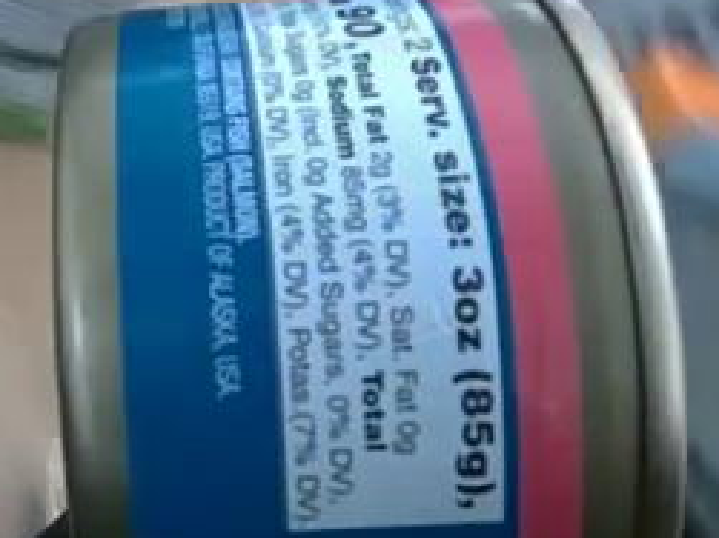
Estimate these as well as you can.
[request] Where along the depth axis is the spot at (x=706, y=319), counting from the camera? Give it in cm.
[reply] 242.3 centimeters
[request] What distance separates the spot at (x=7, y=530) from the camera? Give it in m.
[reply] 0.216 meters
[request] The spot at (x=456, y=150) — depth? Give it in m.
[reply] 0.075 meters
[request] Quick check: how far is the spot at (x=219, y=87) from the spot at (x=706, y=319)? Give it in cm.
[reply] 250.2 centimeters
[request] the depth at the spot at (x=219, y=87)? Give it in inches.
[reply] 3.0 inches
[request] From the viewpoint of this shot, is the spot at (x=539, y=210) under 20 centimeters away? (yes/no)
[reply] yes
